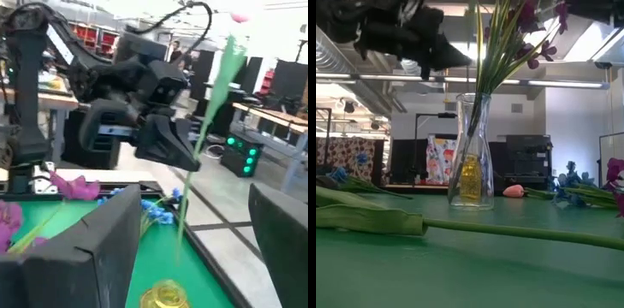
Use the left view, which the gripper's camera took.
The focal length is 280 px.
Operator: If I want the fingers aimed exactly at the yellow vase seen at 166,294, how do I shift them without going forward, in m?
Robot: left: 0.009 / down: 0.253
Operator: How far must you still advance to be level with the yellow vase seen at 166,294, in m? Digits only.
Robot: 0.182
